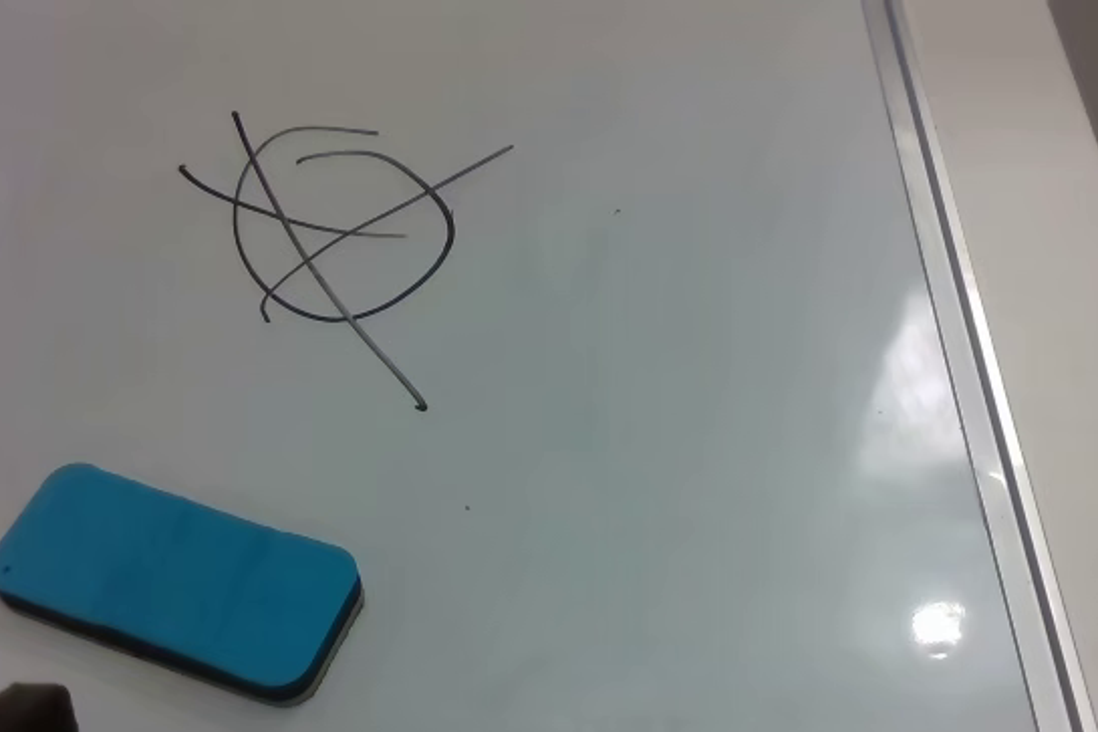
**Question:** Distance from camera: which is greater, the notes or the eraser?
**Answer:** notes

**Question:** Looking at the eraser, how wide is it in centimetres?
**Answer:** 5.1

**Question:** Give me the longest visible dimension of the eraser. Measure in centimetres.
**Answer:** 10.9

